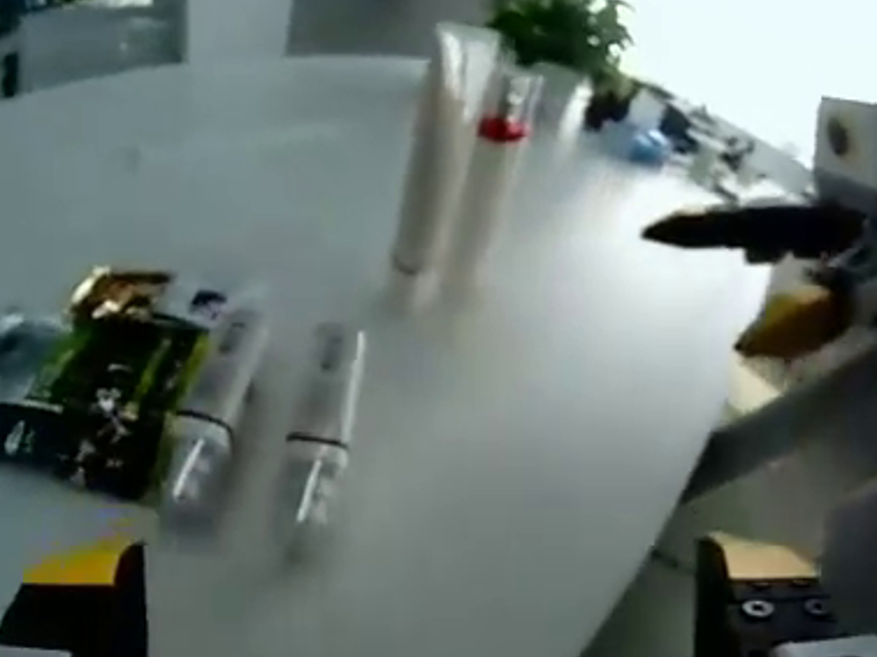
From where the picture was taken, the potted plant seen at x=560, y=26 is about 84.7 cm away.
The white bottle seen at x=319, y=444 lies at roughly 20.3 cm from the camera.
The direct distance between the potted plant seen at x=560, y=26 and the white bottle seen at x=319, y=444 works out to 101.6 cm.
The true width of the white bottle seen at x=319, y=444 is 2.6 cm.
